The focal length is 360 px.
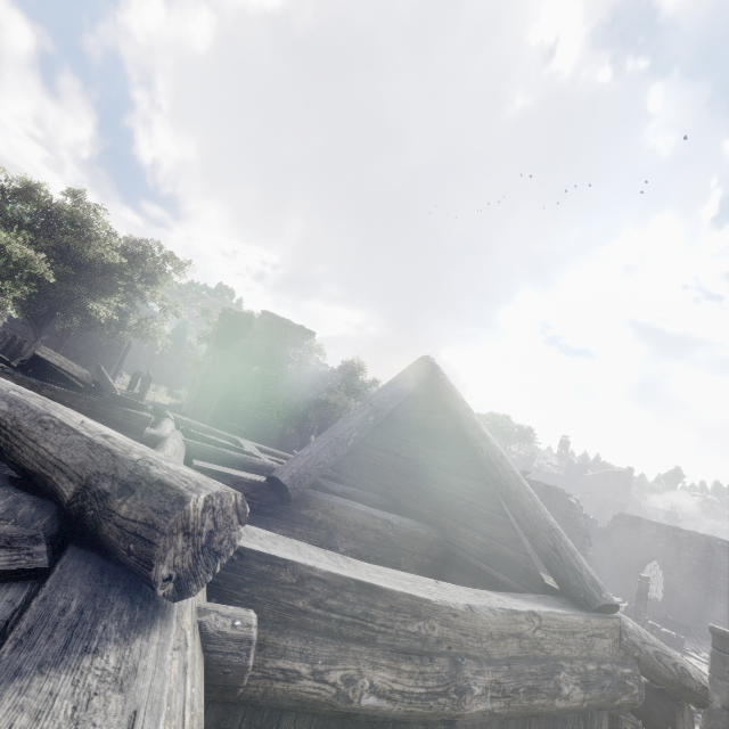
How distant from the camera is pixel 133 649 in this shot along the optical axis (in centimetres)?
124

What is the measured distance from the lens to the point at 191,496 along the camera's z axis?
4.74 ft

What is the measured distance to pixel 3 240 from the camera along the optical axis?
9.30 metres

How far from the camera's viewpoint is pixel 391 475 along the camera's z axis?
7.96 metres

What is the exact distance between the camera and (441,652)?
2797mm

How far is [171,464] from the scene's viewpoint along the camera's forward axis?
1782 millimetres

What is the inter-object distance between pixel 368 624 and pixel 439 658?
72 centimetres

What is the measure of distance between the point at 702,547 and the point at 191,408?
38.4 metres

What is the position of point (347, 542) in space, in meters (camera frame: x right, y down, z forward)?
(-0.23, 2.49, 5.09)

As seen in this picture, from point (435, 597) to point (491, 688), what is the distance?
32.7 inches

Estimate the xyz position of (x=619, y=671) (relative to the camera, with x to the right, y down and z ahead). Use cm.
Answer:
(258, 311, 370)

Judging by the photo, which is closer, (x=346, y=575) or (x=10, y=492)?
(x=10, y=492)

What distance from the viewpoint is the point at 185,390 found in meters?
54.3

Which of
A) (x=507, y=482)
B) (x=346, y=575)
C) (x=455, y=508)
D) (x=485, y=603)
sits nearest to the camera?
(x=346, y=575)

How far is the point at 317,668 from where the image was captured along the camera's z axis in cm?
229

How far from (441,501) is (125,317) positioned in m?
16.7

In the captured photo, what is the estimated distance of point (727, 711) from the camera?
7.52 meters

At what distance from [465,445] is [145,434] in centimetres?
522

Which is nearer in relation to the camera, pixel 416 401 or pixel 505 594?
pixel 505 594

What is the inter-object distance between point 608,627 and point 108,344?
956 inches

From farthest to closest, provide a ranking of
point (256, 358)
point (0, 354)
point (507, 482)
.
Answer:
point (256, 358), point (0, 354), point (507, 482)

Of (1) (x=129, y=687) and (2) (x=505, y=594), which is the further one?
(2) (x=505, y=594)

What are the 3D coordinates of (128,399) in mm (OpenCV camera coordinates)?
(-4848, 713, 7477)
